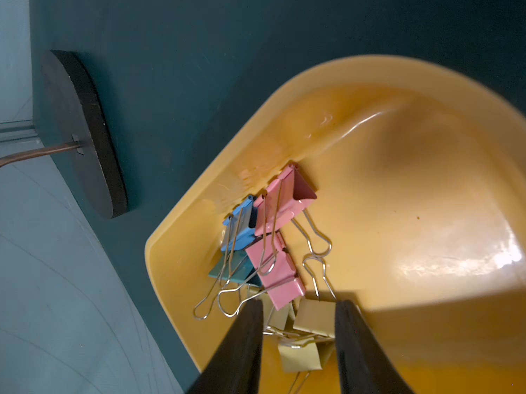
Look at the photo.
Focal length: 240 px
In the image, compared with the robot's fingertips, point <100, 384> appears lower.
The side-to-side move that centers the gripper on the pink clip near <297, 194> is 3 mm to the right.
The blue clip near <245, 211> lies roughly 95 mm from the fingertips.
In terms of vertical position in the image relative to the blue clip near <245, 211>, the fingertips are further down.
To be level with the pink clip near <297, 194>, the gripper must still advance 65 mm.
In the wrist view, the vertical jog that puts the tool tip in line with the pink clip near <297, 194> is 16 mm up.
